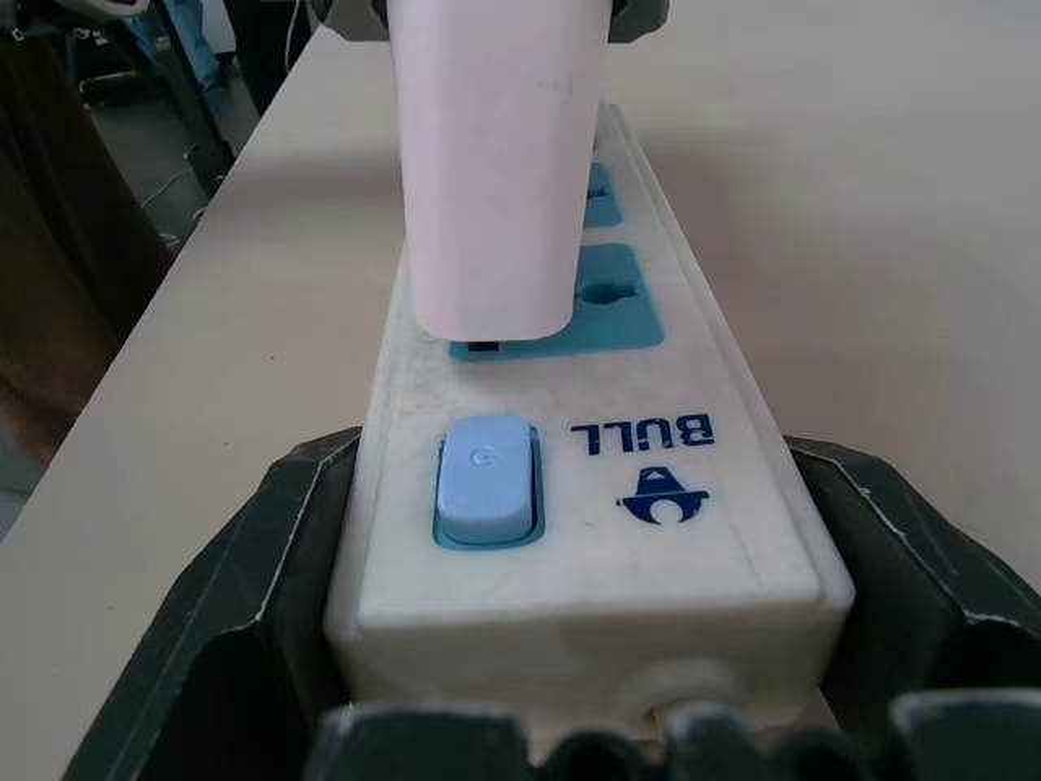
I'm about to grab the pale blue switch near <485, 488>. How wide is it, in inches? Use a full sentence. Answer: To fit around the pale blue switch near <485, 488>, the fingers should spread 0.4in.
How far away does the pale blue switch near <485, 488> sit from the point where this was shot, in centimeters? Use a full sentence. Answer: From where the picture was taken, the pale blue switch near <485, 488> is about 7.1cm away.
